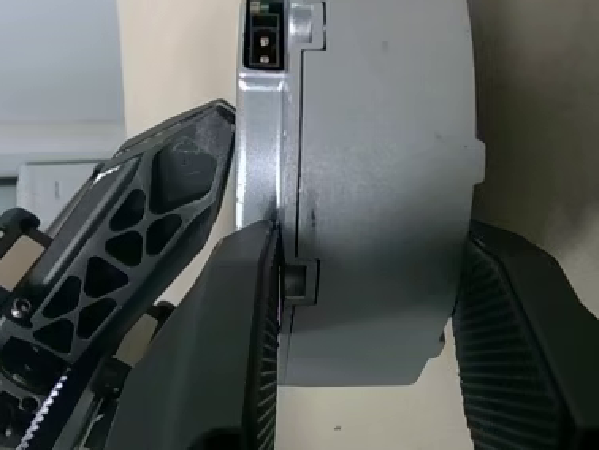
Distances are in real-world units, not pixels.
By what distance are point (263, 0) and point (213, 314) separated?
5.1 cm

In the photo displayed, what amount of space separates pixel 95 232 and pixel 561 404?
0.338 ft

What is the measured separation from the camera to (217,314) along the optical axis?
0.230 feet

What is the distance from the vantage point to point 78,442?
0.154m

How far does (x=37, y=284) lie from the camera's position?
0.468 ft

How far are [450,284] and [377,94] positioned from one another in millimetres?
28

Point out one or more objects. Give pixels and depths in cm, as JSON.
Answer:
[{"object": "motor housing", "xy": [376, 138], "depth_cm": 8.4}]

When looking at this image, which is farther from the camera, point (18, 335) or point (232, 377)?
point (18, 335)

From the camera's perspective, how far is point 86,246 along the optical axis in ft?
0.451

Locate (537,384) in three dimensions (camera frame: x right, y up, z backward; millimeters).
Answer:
(24, -16, -66)

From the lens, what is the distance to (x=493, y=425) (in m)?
0.079

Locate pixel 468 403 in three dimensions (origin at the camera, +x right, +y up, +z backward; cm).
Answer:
(2.4, -2.5, -9.1)

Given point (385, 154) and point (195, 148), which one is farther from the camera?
point (195, 148)

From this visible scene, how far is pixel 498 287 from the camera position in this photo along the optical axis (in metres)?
0.075

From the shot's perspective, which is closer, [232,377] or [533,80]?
[232,377]

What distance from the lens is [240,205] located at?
9.2cm

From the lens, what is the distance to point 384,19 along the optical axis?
0.087 m

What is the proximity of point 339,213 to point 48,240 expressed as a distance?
100 millimetres
